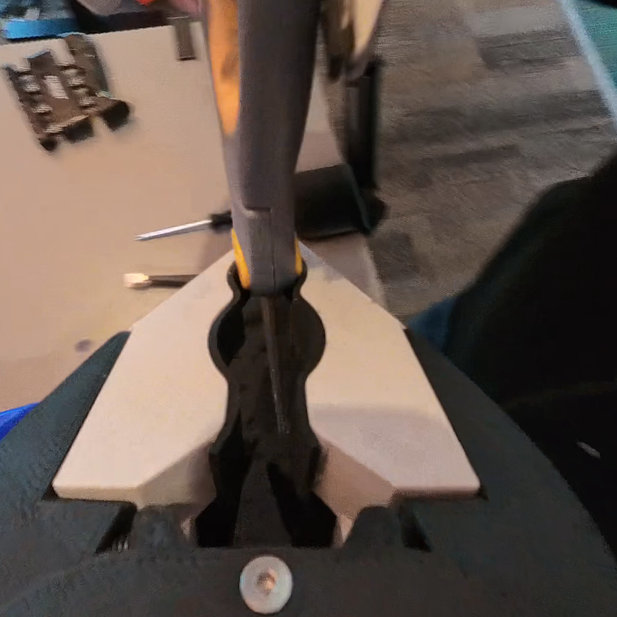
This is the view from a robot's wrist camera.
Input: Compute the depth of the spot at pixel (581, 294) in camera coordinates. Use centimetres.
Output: Estimated at 22.4 centimetres.
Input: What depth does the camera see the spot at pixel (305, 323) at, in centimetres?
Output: Approximately 10.2 centimetres.
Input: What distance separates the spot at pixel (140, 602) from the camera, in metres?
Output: Somewhere near 0.047 metres.
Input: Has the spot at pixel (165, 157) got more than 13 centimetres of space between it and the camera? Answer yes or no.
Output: yes
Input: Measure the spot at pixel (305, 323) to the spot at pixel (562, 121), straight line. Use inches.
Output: Looks like 77.4 inches.
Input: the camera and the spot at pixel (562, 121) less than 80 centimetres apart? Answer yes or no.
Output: no
